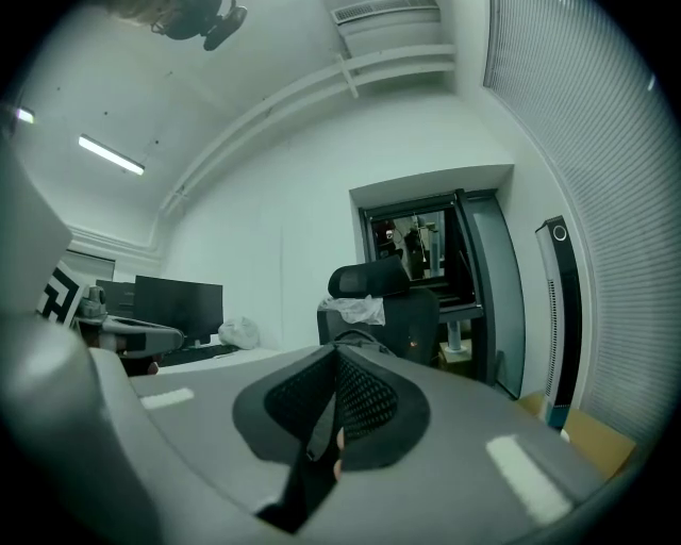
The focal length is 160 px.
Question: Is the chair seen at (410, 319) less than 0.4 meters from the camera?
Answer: no

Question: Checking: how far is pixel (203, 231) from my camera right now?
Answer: about 1.94 meters

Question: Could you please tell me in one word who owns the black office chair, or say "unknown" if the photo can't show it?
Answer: Unknown

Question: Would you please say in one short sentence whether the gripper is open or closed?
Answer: The gripper looks closed, with its fingertips together.

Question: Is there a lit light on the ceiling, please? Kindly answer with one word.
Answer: Yes

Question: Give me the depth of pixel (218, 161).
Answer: about 1.70 meters

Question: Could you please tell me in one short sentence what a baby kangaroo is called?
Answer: A baby kangaroo is called a joey.

